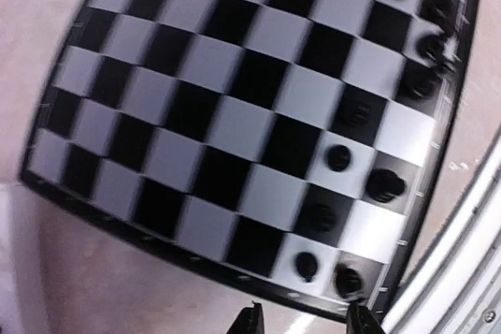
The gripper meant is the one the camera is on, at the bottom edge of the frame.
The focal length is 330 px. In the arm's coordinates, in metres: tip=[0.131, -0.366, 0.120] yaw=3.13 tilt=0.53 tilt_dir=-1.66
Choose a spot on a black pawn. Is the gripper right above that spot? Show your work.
Black pawn: pixel (306, 263)
Going straight down, the gripper lands at: (296, 255)
Gap right in the picture ≈ 0.006 m
Gap up in the picture ≈ -0.005 m
Picture right, in the arm's axes = (cos(yaw), sin(yaw)) = (cos(3.13), sin(3.13)) = (-1.000, 0.012)
Picture up, in the arm's axes = (-sin(yaw), cos(yaw)) = (-0.012, -1.000)
Move = gap right · picture right + gap up · picture up = 0.006 · (-1.000, 0.012) + (-0.005) · (-0.012, -1.000) = (-0.006, 0.005) m
New position = tip + move = (0.131, -0.366) + (-0.006, 0.005) = (0.125, -0.361) m
Length of the move = √((-0.006)² + 0.005²) = 0.008 m
Lined up (within 0.02 m)? 0.008 < 0.02, so yes
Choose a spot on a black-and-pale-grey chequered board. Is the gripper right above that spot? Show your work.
Black-and-pale-grey chequered board: pixel (219, 49)
Going straight down, the gripper lands at: (296, 255)
Gap right in the picture ≈ -0.044 m
Gap up in the picture ≈ 0.125 m
Picture right, in the arm's axes = (cos(yaw), sin(yaw)) = (cos(3.13), sin(3.13)) = (-1.000, 0.012)
Picture up, in the arm's axes = (-sin(yaw), cos(yaw)) = (-0.012, -1.000)
Move = gap right · picture right + gap up · picture up = -0.044 · (-1.000, 0.012) + 0.125 · (-0.012, -1.000) = (0.042, -0.126) m
New position = tip + move = (0.131, -0.366) + (0.042, -0.126) = (0.173, -0.492) m
Length of the move = √(0.042² + (-0.126)²) = 0.133 m
Lined up (within 0.02 m)? 0.133 ≥ 0.02, so no
